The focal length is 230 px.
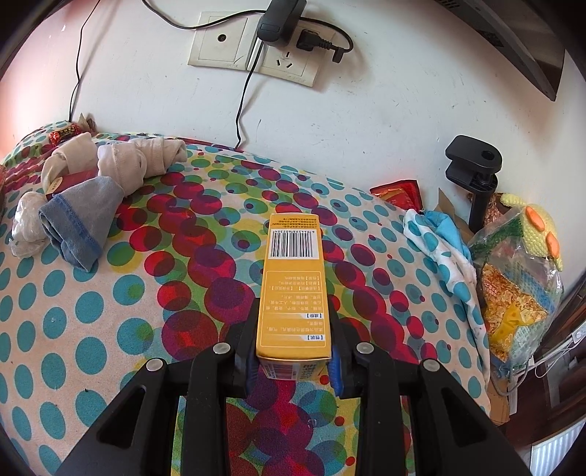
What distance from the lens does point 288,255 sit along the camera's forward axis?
107mm

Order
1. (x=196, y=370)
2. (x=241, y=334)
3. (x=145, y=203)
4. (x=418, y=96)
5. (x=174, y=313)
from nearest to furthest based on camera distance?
(x=196, y=370) < (x=241, y=334) < (x=174, y=313) < (x=145, y=203) < (x=418, y=96)

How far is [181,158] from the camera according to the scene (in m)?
0.207

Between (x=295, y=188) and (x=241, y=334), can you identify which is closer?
(x=241, y=334)

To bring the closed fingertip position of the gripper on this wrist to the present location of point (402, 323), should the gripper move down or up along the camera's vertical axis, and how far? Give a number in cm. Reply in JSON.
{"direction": "down", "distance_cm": 2.5}

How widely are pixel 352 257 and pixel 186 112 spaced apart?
0.928 feet

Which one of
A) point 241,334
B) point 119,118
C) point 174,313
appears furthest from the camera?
point 119,118

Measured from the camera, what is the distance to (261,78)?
0.703 ft

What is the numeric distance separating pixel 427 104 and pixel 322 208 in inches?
8.12

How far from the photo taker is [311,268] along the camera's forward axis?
3.97 inches

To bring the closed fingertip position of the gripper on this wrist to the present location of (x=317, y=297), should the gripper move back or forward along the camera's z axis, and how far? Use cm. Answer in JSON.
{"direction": "back", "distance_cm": 3.8}

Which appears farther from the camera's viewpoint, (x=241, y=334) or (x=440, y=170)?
(x=440, y=170)

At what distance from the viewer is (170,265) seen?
0.141 metres

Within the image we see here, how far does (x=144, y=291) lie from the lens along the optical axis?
4.81 inches

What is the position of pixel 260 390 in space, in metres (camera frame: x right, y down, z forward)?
(-0.017, 0.078, 0.105)

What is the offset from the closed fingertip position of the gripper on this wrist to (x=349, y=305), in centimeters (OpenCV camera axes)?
(4.3, 0.7, 3.4)

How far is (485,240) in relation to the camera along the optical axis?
23.8cm

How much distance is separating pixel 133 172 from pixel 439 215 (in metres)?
0.385

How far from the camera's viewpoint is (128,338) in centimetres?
9.8

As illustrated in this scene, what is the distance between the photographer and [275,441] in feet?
0.283

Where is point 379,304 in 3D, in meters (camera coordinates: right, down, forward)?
(0.073, 0.046, 0.173)

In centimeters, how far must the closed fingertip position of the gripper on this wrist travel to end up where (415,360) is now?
11.0

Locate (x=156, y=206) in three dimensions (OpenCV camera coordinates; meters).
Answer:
(-0.121, -0.038, 0.174)

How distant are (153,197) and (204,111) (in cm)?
15.2

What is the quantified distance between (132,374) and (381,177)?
1.136 ft

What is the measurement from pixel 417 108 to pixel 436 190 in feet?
0.448

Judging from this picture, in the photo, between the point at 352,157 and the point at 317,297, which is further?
the point at 352,157
